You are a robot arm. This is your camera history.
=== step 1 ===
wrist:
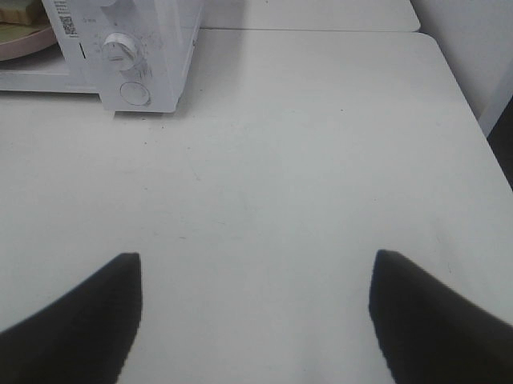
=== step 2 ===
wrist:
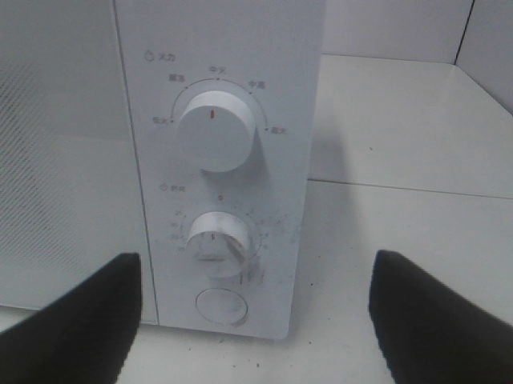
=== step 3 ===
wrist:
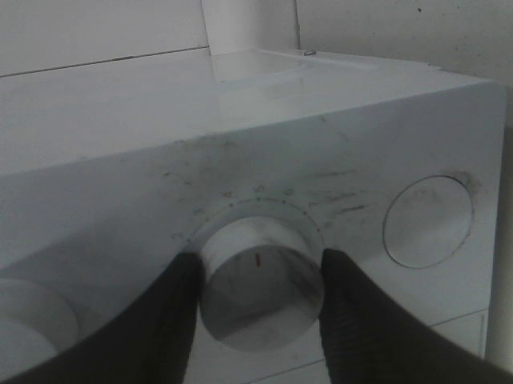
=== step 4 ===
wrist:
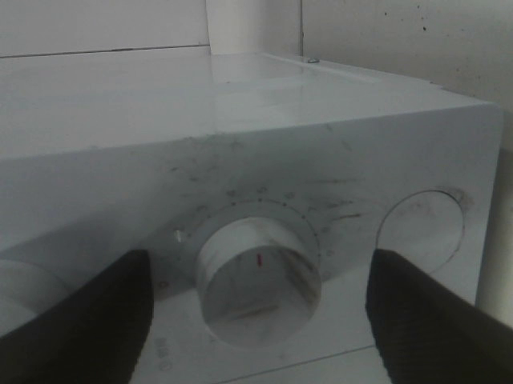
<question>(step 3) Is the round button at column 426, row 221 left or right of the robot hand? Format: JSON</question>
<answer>{"value": "right"}</answer>
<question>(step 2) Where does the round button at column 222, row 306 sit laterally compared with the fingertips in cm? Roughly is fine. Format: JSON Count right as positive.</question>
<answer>{"right_cm": -2}</answer>
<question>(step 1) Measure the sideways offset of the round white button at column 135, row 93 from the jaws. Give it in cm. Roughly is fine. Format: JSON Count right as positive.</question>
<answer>{"right_cm": -14}</answer>
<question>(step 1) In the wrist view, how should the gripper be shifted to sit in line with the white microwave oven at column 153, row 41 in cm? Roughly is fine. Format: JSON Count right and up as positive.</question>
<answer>{"right_cm": -11, "up_cm": 5}</answer>
